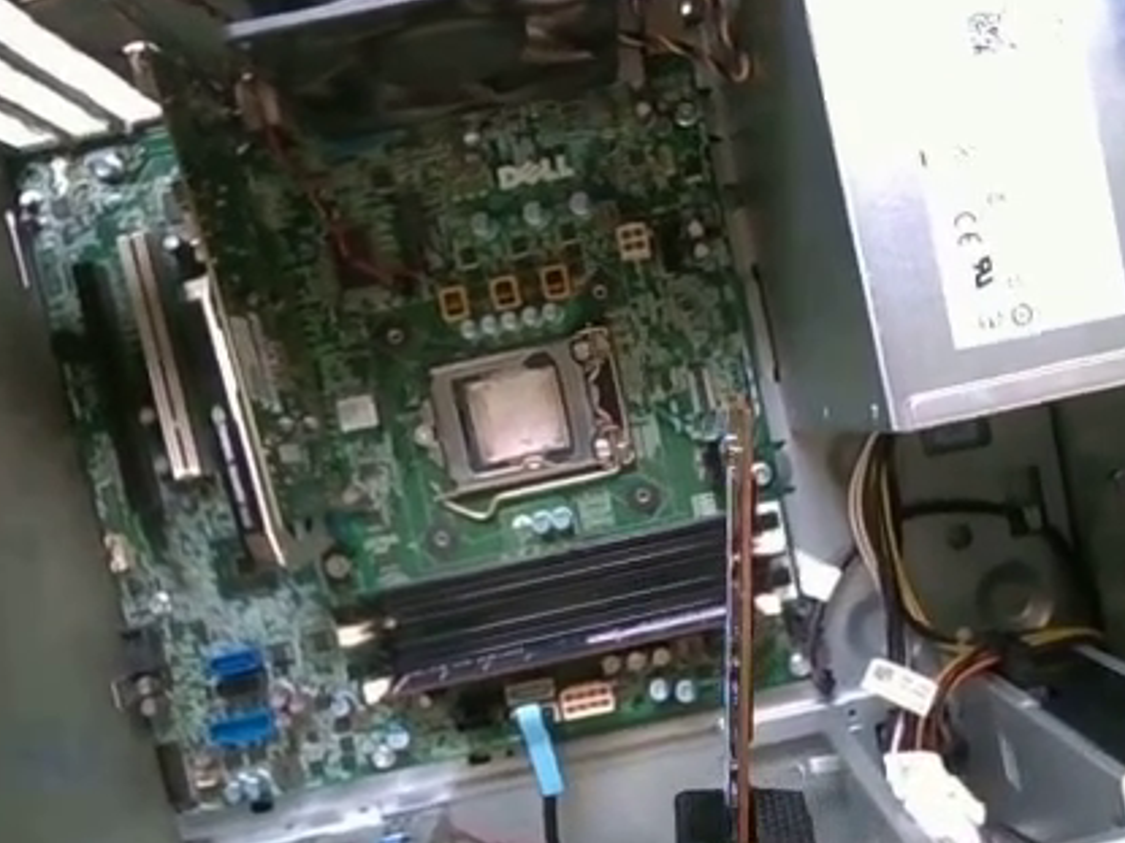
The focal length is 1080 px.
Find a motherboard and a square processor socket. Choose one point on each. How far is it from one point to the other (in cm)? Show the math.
Motherboard: at (407, 380), depth ≈ 38.8 cm
Square processor socket: at (532, 416), depth ≈ 38.5 cm
Difference across the image ≈ 4.7 cm
Depth difference = 38.8 − 38.5 = 0.3 cm
Total distance = √(difference across the image² + depth difference²) = √(4.7² + 0.3²) = 4.7 cm
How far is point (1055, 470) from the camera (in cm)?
40.6
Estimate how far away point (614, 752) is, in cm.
41.6
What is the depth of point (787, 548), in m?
0.396
